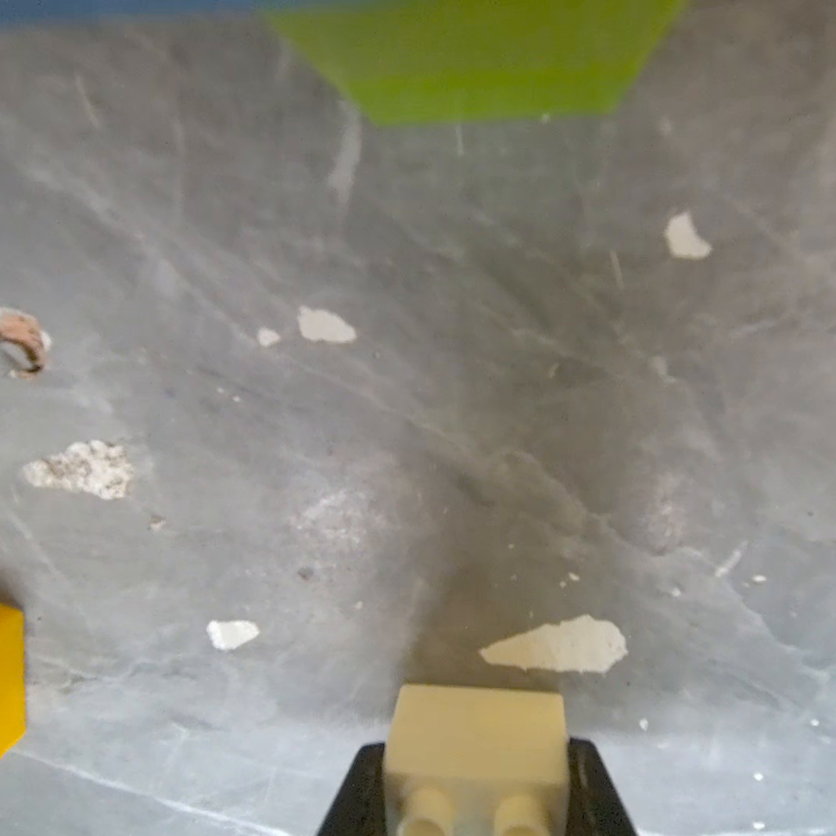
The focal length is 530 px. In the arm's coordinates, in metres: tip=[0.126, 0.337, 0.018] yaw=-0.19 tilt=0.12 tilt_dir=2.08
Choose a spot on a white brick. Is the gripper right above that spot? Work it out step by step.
White brick: pixel (475, 726)
Spot straight below the gripper: (469, 772)
Error right in the picture ≈ 0.000 m
Error up in the picture ≈ 0.009 m
Picture right, in the arm's axes = (cos(yaw), sin(yaw)) = (cos(-0.19), sin(-0.19)) = (0.982, -0.189)
Picture up, in the arm's axes = (-sin(yaw), cos(yaw)) = (0.189, 0.982)
Move = error right × picture right + error up × picture up = 0.000 × (0.982, -0.189) + 0.009 × (0.189, 0.982) = (0.002, 0.009) m
Target = tip + move = (0.126, 0.337) + (0.002, 0.009) = (0.128, 0.346) m
Distance to move = √(0.002² + 0.009²) = 0.009 m
Lined up (within 0.02 m)? 0.009 < 0.02, so yes
